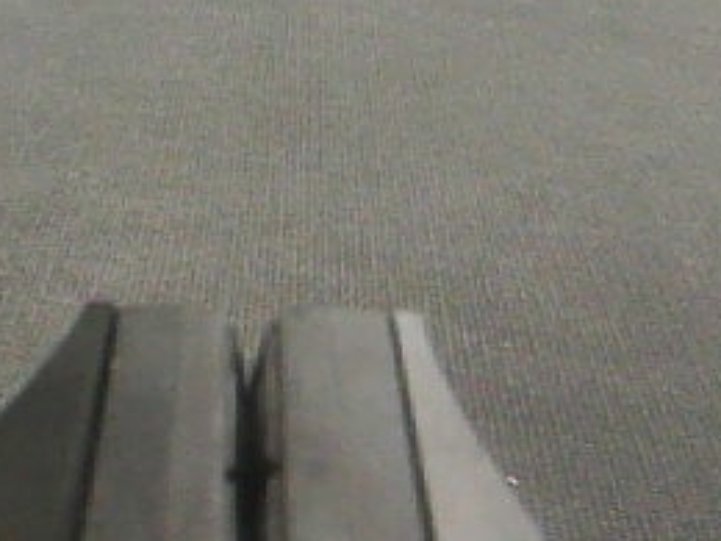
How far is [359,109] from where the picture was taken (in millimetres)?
524

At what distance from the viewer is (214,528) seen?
8.6cm

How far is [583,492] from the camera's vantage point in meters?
0.335

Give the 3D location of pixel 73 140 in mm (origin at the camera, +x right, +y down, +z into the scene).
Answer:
(-101, -46, 478)

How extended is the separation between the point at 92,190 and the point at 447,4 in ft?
0.839

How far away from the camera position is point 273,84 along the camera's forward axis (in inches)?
21.23

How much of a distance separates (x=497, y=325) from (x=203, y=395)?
0.301m

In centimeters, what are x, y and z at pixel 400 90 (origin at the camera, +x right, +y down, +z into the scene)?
(1.6, -7.1, 54.5)

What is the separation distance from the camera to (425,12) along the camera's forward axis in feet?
2.070

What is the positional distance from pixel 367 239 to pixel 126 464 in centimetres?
34.3

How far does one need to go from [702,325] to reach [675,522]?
93mm

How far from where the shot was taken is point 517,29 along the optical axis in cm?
62.2

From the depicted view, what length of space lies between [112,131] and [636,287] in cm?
18.9

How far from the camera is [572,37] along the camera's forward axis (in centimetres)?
61.8

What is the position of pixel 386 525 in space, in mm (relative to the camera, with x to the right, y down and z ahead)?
(2, 16, 90)

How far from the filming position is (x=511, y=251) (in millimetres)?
437

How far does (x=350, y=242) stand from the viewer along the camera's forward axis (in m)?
0.430
